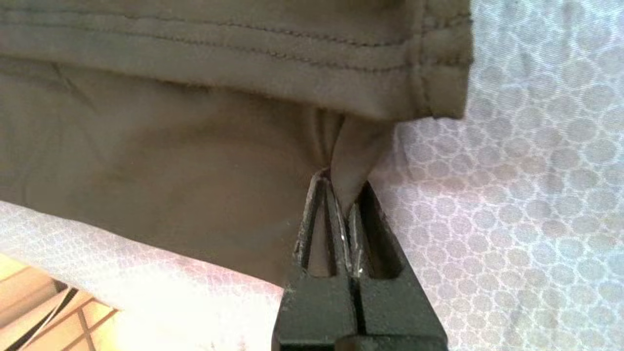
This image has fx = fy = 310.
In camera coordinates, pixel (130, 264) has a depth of 7.6 in.
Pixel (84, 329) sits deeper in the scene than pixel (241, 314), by 46.1 in.
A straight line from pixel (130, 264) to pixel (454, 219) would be 7.3 in long.
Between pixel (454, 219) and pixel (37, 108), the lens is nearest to pixel (454, 219).
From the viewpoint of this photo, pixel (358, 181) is 4.3 in away.
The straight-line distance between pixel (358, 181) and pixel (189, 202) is 3.5 in.
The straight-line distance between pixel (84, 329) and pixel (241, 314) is 63.7 in.
